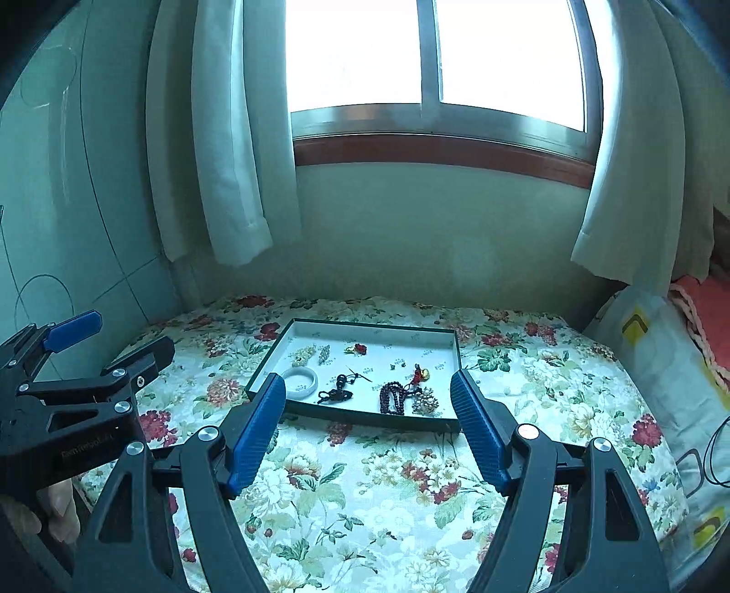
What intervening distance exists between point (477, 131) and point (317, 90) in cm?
47.6

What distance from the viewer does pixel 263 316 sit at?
67.8 centimetres

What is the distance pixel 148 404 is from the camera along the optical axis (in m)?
0.382

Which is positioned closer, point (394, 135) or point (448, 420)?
point (448, 420)

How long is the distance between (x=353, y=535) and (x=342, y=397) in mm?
218

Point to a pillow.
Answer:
[657, 347]

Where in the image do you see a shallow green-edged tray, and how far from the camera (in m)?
(365,418), 0.367 m

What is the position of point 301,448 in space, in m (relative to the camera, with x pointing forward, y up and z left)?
(0.345, -0.198, 0.093)

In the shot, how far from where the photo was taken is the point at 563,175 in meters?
0.533

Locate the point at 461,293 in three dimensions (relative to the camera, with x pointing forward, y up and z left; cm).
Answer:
(73.5, 3.3, -25.2)

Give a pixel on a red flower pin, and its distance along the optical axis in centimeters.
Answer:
(361, 349), 52.2 centimeters

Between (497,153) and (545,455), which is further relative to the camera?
(497,153)

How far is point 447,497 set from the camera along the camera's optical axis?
273 millimetres

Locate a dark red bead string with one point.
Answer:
(393, 398)

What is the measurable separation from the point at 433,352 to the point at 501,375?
135mm

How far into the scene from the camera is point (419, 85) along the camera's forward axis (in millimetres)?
570

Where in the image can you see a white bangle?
(301,383)

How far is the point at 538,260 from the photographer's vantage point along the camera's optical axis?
0.658 metres

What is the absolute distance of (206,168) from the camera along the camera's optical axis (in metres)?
0.448

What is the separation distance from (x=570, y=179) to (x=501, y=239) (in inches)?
10.54

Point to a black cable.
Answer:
(716, 452)

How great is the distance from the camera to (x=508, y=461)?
68 millimetres
